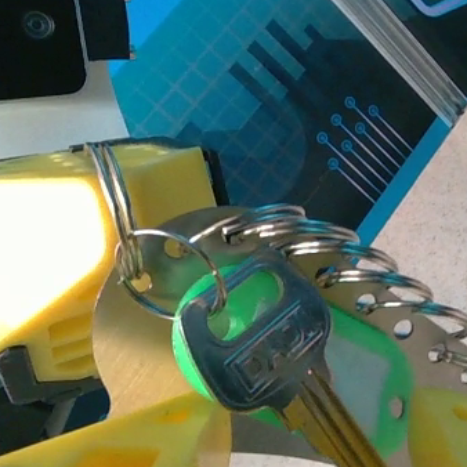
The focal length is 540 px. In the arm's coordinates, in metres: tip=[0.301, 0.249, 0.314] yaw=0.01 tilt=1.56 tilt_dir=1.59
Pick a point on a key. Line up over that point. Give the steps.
Key: at (267, 361)
Where the gripper would land: (318, 414)
Gap right in the picture ≈ 0.003 m
Gap up in the picture ≈ 0.001 m
Picture right, in the arm's axes = (cos(yaw), sin(yaw)) = (cos(0.01), sin(0.01)) = (1.000, 0.010)
Picture up, in the arm's axes = (-sin(yaw), cos(yaw)) = (-0.010, 1.000)
Move = gap right * picture right + gap up * picture up = 0.003 * (1.000, 0.010) + 0.001 * (-0.010, 1.000) = (0.003, 0.001) m
New position = tip + move = (0.301, 0.249) + (0.003, 0.001) = (0.304, 0.250) m
Length of the move = sqrt(0.003^2 + 0.001^2) = 0.003 m
Lined up before the move (within 0.02 m)? 0.003 < 0.02, so yes
